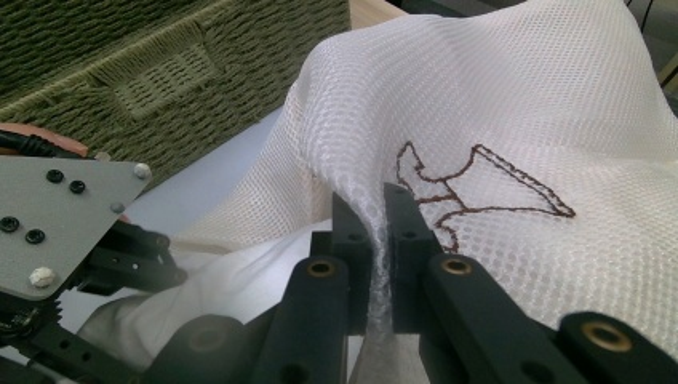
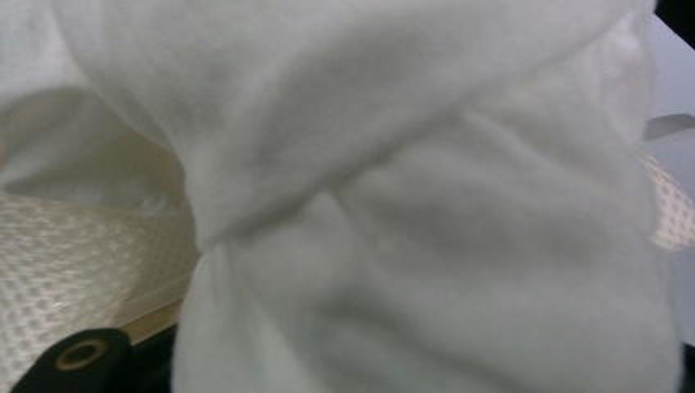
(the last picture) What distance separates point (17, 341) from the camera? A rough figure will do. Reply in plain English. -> The camera is separated from point (17, 341) by 10 cm.
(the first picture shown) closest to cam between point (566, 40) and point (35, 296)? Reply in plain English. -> Between point (566, 40) and point (35, 296), the one more in the foreground is point (35, 296).
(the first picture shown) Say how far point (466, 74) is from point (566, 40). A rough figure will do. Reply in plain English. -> The Euclidean distance from point (466, 74) to point (566, 40) measures 7 cm.
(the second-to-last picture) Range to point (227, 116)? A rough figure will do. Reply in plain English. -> Point (227, 116) sits 34 cm from the camera.
